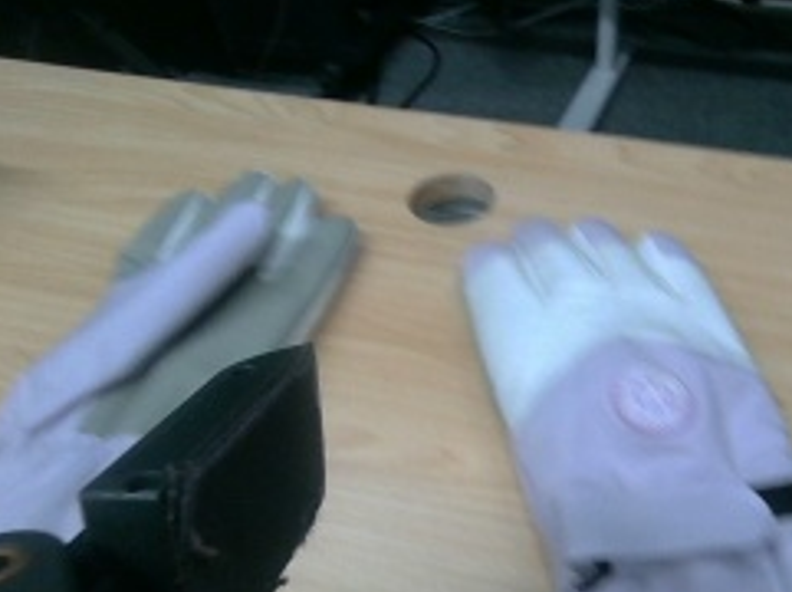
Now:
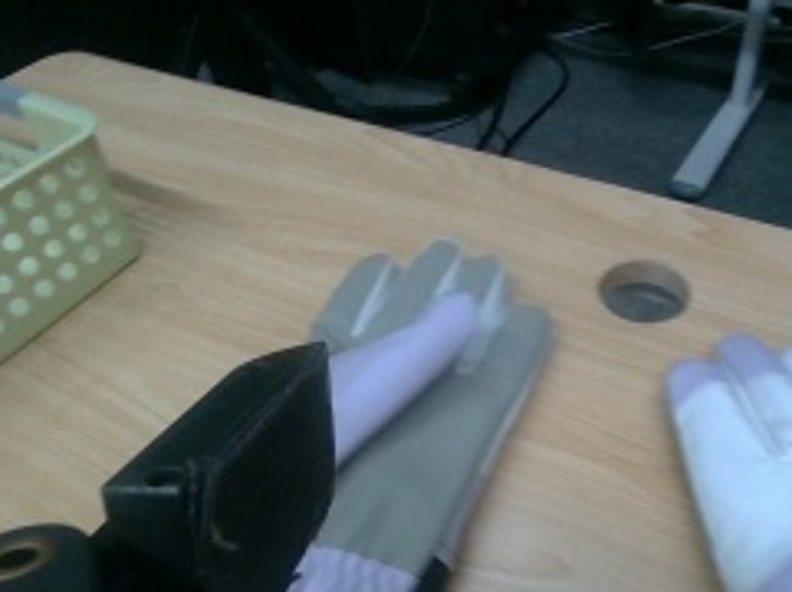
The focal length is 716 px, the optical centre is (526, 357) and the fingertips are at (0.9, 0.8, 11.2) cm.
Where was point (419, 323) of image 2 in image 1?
[209, 234]
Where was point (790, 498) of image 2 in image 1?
[556, 335]
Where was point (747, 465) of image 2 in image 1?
[522, 317]
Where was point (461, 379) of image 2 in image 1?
[264, 285]
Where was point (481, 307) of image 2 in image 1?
[283, 221]
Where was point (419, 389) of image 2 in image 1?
[214, 293]
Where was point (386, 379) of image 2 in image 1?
[177, 285]
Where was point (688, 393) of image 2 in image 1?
[477, 269]
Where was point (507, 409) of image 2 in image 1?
[309, 306]
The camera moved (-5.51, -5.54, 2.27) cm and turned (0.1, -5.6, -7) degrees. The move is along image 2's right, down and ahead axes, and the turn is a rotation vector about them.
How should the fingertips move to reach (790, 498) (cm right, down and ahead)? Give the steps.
Match in image 1: (556, 335)
Lens distortion: small
With the camera's turn undone = (556, 335) rotated by (-0.1, 5.6, 7) degrees = (629, 344)
Shift in x = 629 - 790 = -161 px
Pixels from centre = 629 - 526 = 103 px
Depth = (focal length · move right - pixels from centre · move ahead) / shift = (716 · (-5.51) - 103 · 2.27) / (-161) = (-3945.16 - 233.81) / (-161) = -4178.97 / (-161) = 26.0 cm
Right of the camera = (x - centre x) · depth / focal length = (790 - 526) · 26.0 / 716 = 9.6 cm
Down from the camera = (y - centre y) · depth / focal length = (498 - 357) · 26.0 / 716 = 5.1 cm
From the fingertips = (right, down, depth) - fingertips = (9.6, 5.1, 26.0) - (0.9, 0.8, 11.2) = (8.7, 4.3, 14.8) cm
If I closed now, would that point be between the fingertips? no
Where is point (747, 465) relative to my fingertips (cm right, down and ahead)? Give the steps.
Match in image 1: (522, 317)
Lens distortion: small
With the camera's turn undone = (522, 317) rotated by (-0.1, 5.6, 7) degrees = (597, 322)
Shift in x = 597 - 747 = -150 px
Pixels from centre = 597 - 526 = 71 px
Depth = (focal length · move right - pixels from centre · move ahead) / shift = (716 · (-5.51) - 71 · 2.27) / (-150) = (-3945.16 - 161.17) / (-150) = -4106.33 / (-150) = 27.4 cm
Right of the camera = (x - centre x) · depth / focal length = (747 - 526) · 27.4 / 716 = 8.5 cm
Down from the camera = (y - centre y) · depth / focal length = (465 - 357) · 27.4 / 716 = 4.1 cm
From the fingertips = (right, down, depth) - fingertips = (8.5, 4.1, 27.4) - (0.9, 0.8, 11.2) = (7.6, 3.3, 16.2) cm
If I closed now, would that point be between the fingertips? no
